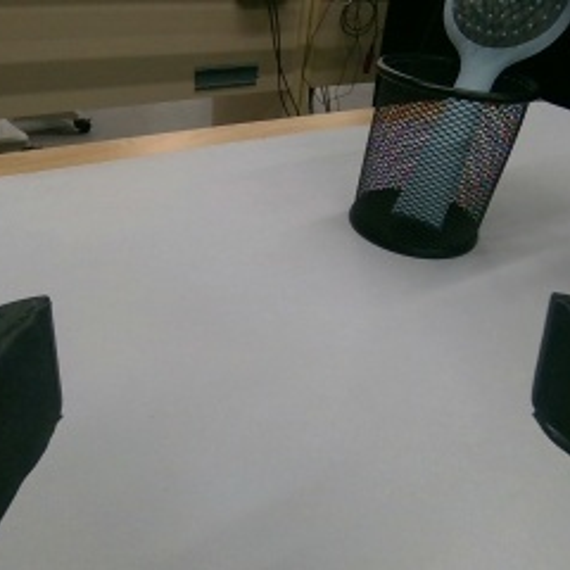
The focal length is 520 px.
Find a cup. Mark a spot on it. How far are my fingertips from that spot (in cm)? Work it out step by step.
Where the fingertips would meet: at (284, 319), depth ≈ 11.4 cm
Cup: at (445, 129), depth ≈ 27.1 cm
Ahead = object depth − fingertip depth = 27.1 − 11.4 = 15.7 cm
Right of the fingertips ≈ 9.8 cm
Down from the fingertips ≈ -9.0 cm
Straight-line distance = √(ahead² + right² + down²) = √(15.7² + 9.8² + (-9.0)²) = 20.6 cm
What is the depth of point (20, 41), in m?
1.221
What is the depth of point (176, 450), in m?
0.188
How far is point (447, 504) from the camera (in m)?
0.177
